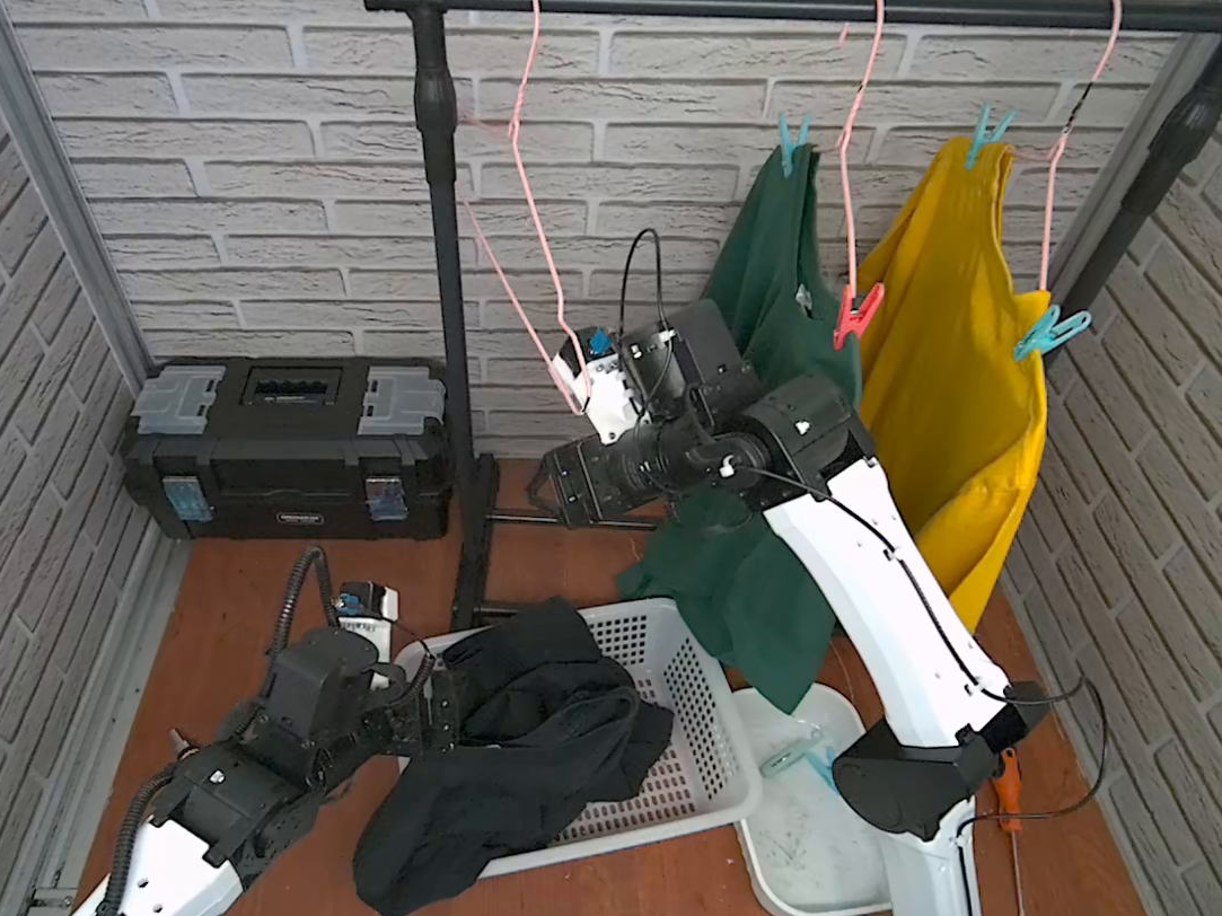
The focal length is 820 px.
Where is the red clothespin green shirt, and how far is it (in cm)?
(856, 322), 57.2 cm
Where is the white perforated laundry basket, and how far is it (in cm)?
(701, 771), 90.3 cm
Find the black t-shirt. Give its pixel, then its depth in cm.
(535, 702), 88.5 cm
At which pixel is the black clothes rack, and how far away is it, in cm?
(1188, 141), 60.9 cm
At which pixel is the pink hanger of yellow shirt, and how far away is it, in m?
(1044, 241), 0.607 m
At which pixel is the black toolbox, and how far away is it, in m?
(296, 448), 1.007 m
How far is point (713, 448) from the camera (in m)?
0.513
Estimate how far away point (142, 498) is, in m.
1.039
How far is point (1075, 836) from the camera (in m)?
0.886
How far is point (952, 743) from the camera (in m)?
0.494
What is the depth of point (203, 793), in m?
0.521
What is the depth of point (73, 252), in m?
0.970
